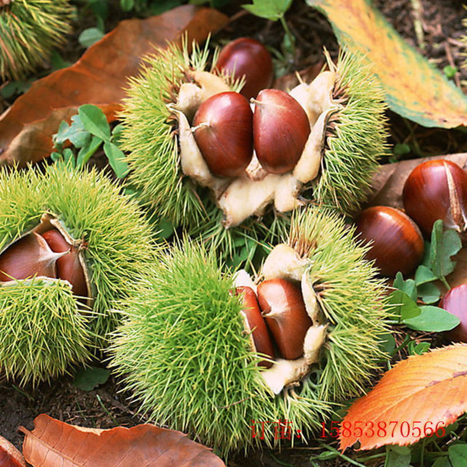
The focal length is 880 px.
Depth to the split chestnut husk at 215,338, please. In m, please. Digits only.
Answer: 0.276
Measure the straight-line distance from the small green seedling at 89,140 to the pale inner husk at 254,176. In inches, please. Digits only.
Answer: 2.9
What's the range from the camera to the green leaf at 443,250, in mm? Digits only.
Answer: 332
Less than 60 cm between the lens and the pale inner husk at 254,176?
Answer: Yes.
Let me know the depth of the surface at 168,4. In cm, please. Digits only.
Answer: 40.7
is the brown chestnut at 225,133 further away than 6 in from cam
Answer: Yes.
